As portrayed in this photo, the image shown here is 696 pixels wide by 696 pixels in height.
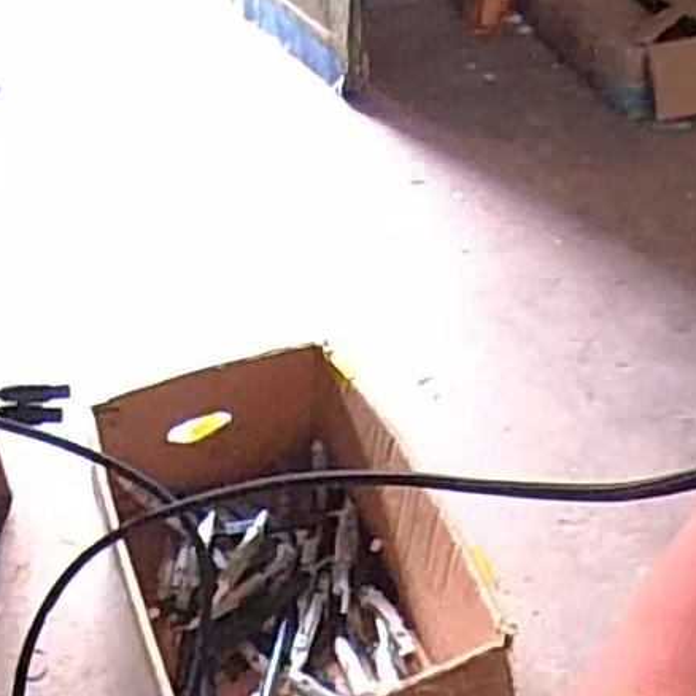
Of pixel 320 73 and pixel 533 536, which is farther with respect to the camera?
pixel 320 73

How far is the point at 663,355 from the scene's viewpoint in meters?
1.38

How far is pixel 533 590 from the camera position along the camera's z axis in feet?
3.63

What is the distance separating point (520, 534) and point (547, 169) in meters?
0.75

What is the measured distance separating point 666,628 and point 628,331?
1.10m

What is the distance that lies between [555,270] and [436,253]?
18.0 cm

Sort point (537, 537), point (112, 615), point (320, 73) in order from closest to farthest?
1. point (112, 615)
2. point (537, 537)
3. point (320, 73)

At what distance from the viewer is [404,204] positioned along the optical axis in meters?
1.59

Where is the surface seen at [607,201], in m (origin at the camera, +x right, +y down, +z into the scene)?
(0.423, -0.242, 1.602)

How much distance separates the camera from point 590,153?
1687 mm

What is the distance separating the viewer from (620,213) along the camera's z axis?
158.1 cm

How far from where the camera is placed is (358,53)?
179.5cm

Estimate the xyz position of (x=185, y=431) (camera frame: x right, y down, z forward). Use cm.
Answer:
(-18.8, 9.5, 110.9)

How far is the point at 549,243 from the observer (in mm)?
1521

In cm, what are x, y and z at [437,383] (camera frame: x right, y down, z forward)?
(12.0, 4.7, 132.5)

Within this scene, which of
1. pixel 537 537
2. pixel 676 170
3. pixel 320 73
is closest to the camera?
pixel 537 537

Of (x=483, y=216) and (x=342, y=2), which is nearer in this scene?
(x=483, y=216)

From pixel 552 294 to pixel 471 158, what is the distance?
0.35 m

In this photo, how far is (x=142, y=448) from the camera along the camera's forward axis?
110.9 centimetres

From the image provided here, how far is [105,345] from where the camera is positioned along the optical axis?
7.160 ft

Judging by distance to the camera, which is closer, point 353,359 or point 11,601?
point 11,601

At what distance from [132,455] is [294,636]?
0.909ft

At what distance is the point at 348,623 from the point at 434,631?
9.5 centimetres
